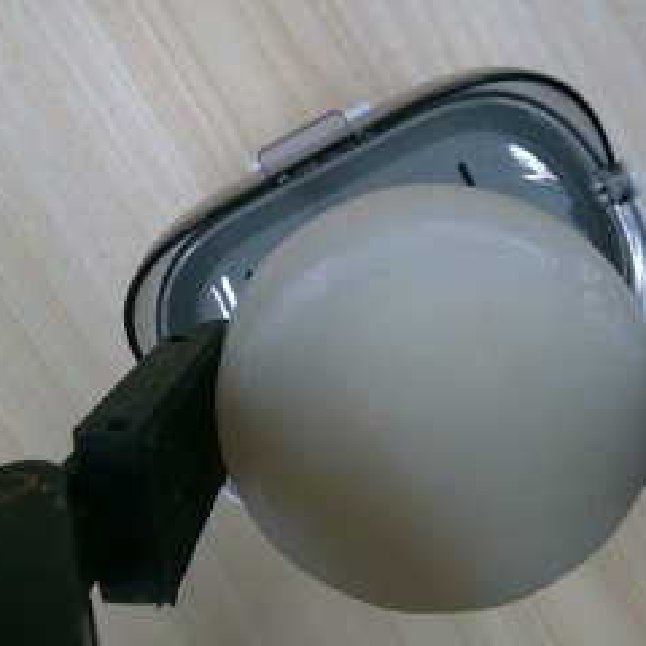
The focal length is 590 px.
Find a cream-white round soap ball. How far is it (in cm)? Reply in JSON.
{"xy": [440, 378], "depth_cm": 7.6}
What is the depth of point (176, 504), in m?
0.07
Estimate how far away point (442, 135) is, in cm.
15.2
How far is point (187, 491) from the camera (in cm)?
7.5
